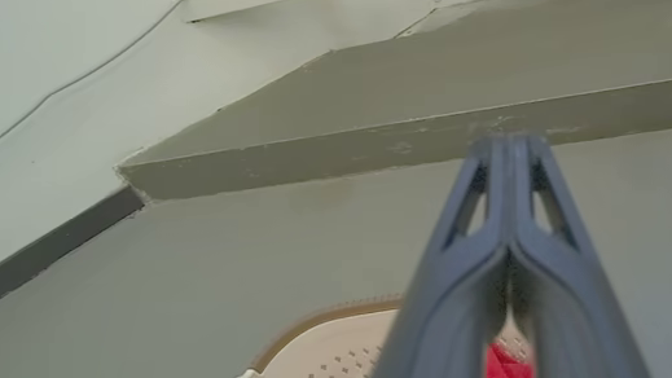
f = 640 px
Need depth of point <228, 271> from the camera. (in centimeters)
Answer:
88.1 cm
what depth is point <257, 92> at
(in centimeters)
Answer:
107.9 cm
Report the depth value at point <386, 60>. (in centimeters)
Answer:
99.0 cm
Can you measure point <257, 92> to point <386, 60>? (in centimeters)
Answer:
22.5 cm
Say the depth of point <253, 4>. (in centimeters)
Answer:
93.5 cm
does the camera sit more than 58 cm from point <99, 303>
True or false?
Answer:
True
